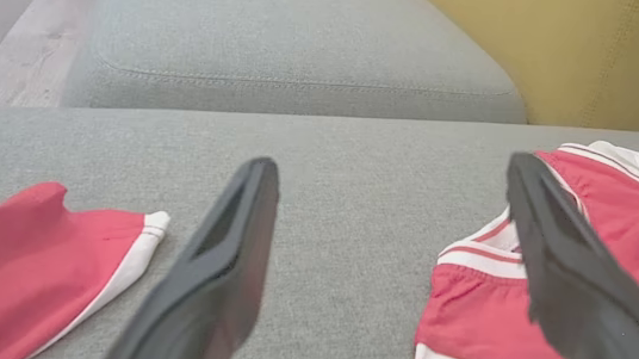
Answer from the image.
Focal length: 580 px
Checking the spot at x=72, y=23 against the spot at x=163, y=221, the farther from the camera turns out to be the spot at x=72, y=23.
Checking the spot at x=106, y=174 against the spot at x=117, y=220, the farther from the camera turns out to be the spot at x=106, y=174.
Checking the spot at x=246, y=283 against the spot at x=595, y=181, the farther from the camera turns out to be the spot at x=595, y=181.
The distance between the lens and the spot at x=253, y=68 is 65 centimetres.
The distance separating the spot at x=246, y=283 and the spot at x=117, y=220 is roughly 25 centimetres.
The straight-line distance between the spot at x=595, y=181 and the spot at x=163, y=221 is 30 centimetres.
